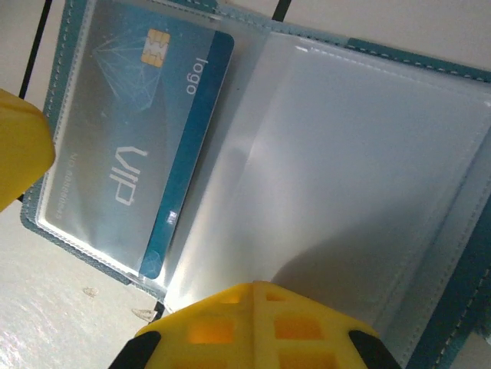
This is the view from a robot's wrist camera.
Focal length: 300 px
Question: The credit card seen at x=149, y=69 - right of the hand or not?
Answer: no

Question: How far away along the pointing direction is the credit card from the gripper fingertips in millimeters?
Answer: 40 mm

Question: Vertically, in the gripper's view, how far is the credit card from the jaws' center line in millimeters?
Answer: up by 63 mm

